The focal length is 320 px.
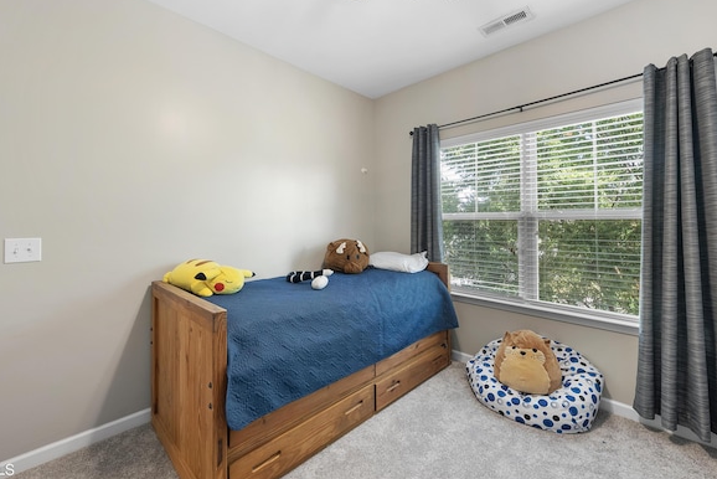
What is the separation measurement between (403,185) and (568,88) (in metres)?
1.48

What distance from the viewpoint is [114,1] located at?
69.0 inches

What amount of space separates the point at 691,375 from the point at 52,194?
10.8ft

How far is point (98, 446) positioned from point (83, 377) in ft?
1.19

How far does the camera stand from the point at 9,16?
150cm

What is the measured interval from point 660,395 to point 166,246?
2905mm

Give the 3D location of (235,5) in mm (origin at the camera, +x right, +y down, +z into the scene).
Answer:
(-735, -1407, 1882)

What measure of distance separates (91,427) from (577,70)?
354cm

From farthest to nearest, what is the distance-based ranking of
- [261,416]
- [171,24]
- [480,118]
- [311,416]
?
[480,118] → [171,24] → [311,416] → [261,416]

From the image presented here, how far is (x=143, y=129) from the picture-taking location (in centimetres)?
187

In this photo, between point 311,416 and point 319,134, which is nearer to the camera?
point 311,416

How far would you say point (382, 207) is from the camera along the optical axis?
323 centimetres

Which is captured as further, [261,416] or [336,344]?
[336,344]

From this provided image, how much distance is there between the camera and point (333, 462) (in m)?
1.55

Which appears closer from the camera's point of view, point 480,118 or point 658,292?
point 658,292

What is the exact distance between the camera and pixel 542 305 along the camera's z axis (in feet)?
7.27

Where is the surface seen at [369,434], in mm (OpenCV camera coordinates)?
(63, 1048, 1740)

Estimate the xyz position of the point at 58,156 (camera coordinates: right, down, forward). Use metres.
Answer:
(-1.49, -0.42, 1.63)

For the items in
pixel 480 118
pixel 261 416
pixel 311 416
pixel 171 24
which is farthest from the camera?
pixel 480 118

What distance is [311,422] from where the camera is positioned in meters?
1.58

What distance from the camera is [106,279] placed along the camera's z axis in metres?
1.78

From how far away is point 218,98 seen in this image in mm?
2166

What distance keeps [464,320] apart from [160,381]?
2147 mm
